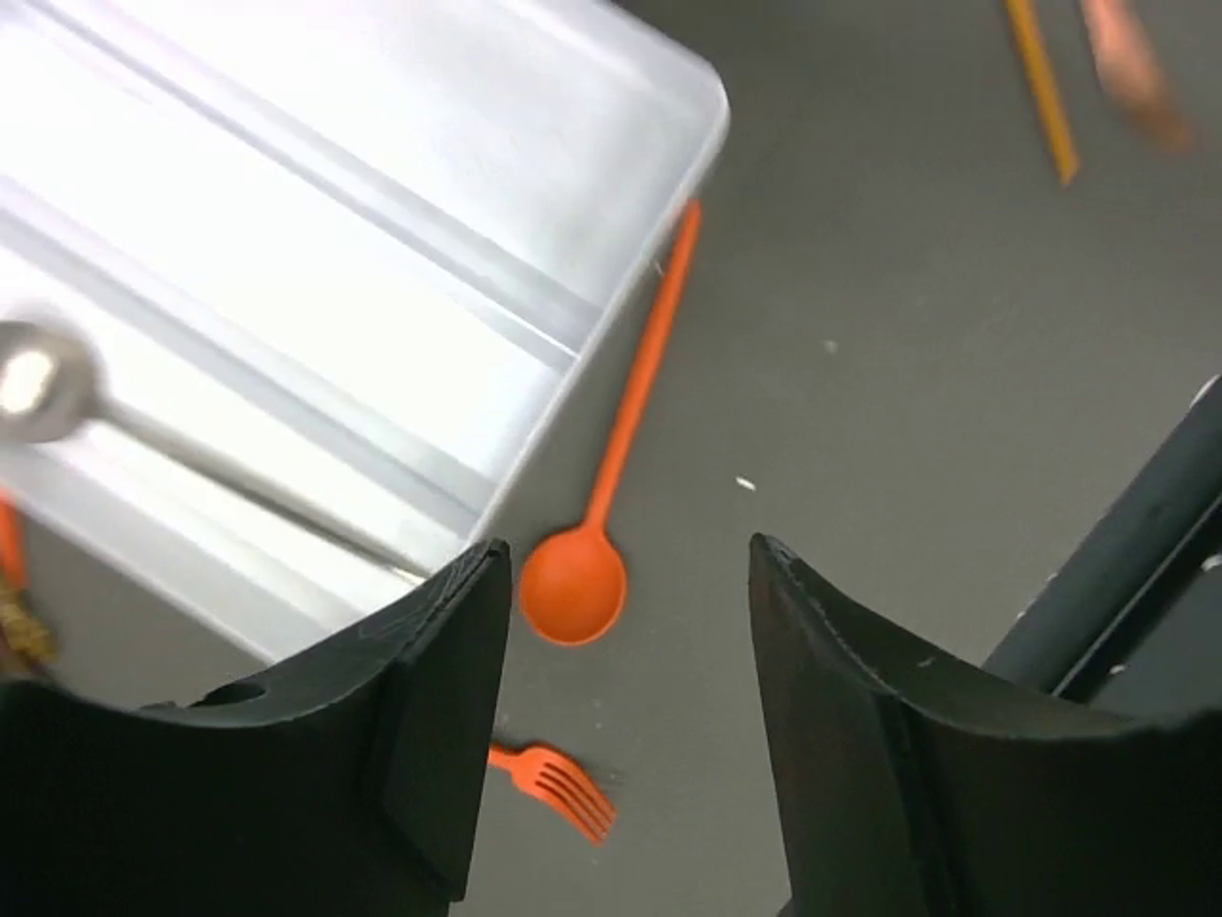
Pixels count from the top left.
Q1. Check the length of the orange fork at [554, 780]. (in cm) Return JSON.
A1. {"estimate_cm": 5.4}

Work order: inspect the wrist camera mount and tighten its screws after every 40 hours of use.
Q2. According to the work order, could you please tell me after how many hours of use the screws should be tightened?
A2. The screws should be tightened after every 40 hours of use.

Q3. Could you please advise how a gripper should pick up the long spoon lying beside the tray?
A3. Close the jaws gently across the narrow handle, keeping clear of the tray's edge.

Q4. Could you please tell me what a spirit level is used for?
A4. A spirit level is used to check whether a surface is perfectly horizontal or vertical.

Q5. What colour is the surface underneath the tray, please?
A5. The surface is grey.

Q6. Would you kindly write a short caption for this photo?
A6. A gripper reaches over cutlery scattered around a compartmented tray.

